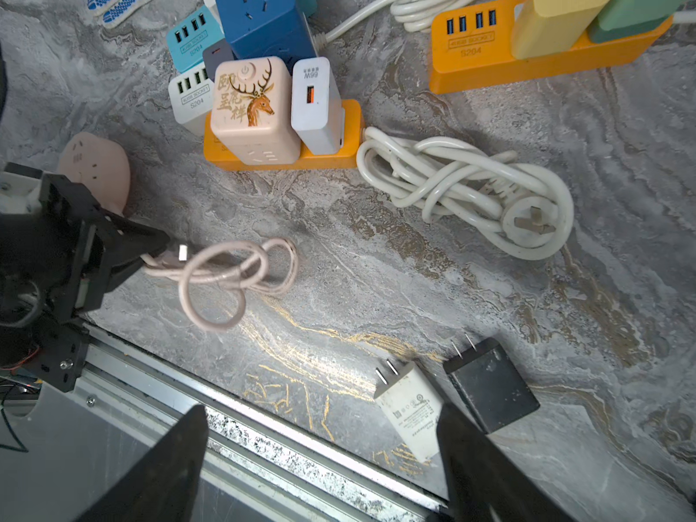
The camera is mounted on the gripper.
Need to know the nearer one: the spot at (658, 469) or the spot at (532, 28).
the spot at (532, 28)
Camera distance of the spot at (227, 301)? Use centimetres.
30.7 centimeters
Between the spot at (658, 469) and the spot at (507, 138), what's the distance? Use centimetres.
27.0 centimeters
